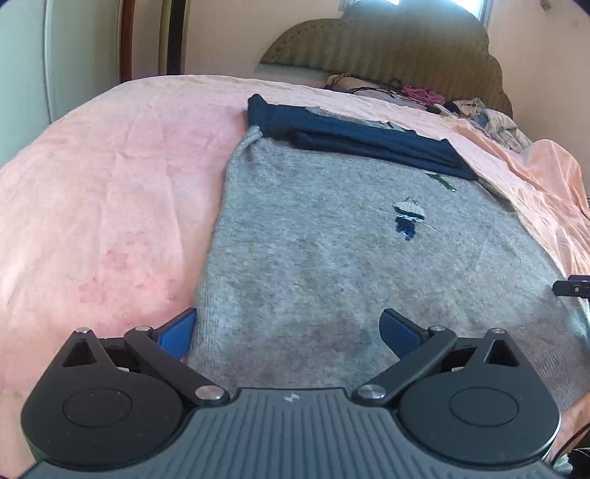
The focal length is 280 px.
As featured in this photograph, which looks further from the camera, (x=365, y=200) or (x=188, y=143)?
(x=188, y=143)

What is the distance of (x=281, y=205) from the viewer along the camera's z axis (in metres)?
0.21

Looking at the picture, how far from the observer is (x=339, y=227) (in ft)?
0.67

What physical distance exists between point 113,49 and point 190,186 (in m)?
1.39

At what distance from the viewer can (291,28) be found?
3.568 feet

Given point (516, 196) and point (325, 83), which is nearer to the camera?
point (516, 196)

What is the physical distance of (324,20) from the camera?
107.2cm

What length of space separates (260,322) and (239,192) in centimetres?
12.1

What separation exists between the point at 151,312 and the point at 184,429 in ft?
0.32

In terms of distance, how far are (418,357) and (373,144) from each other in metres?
0.34

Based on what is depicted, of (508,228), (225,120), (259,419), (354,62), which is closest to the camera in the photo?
(259,419)

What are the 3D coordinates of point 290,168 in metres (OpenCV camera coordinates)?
(-0.001, -0.077, 0.270)

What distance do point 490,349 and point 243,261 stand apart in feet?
0.43

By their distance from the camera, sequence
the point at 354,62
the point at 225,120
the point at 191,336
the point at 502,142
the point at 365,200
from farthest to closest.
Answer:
the point at 354,62
the point at 502,142
the point at 225,120
the point at 365,200
the point at 191,336

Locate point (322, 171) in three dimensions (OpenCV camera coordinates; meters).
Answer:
(0.032, -0.076, 0.276)

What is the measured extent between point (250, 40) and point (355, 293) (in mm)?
1457

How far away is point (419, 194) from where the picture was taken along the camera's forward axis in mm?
279

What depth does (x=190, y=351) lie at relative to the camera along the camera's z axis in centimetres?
11.4

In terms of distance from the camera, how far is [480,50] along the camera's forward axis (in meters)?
1.18

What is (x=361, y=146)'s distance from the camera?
341 mm

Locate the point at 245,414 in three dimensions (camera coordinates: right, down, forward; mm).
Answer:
(-10, 37, 52)

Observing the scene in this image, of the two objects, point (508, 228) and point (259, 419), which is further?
point (508, 228)

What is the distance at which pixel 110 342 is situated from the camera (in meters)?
0.08
